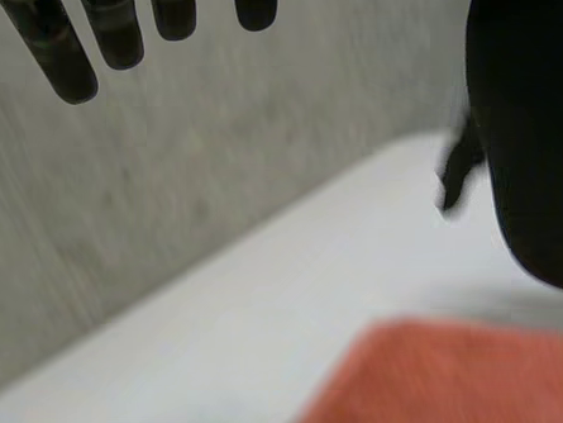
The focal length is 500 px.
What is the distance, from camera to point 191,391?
42.4cm

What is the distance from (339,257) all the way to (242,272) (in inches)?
5.58

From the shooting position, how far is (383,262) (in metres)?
0.507

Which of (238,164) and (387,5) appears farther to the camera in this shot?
(387,5)

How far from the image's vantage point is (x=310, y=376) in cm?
38.1

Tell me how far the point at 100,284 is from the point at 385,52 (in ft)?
2.188

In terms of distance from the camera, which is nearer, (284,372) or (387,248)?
(284,372)

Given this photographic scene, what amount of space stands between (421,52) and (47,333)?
85.2 cm

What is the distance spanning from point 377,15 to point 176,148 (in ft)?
1.616

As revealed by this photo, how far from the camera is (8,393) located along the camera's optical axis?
0.574 metres

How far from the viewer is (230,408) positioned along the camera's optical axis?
1.255 ft

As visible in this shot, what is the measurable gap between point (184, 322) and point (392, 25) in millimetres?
709

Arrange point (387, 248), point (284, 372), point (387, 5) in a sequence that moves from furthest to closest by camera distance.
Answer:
point (387, 5) → point (387, 248) → point (284, 372)

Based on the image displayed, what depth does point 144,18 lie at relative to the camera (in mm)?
676

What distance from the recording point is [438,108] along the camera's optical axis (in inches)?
41.38

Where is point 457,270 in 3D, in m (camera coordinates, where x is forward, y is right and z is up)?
(0.439, 0.154, -0.052)

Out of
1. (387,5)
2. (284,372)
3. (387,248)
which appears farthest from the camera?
(387,5)

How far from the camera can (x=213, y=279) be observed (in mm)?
662

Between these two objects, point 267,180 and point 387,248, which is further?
point 267,180

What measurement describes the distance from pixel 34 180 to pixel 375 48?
2.115 feet

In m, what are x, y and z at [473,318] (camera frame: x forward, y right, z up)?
(0.369, 0.142, -0.079)

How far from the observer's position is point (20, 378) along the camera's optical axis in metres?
0.597

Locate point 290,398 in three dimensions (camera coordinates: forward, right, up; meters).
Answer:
(0.366, 0.006, -0.138)
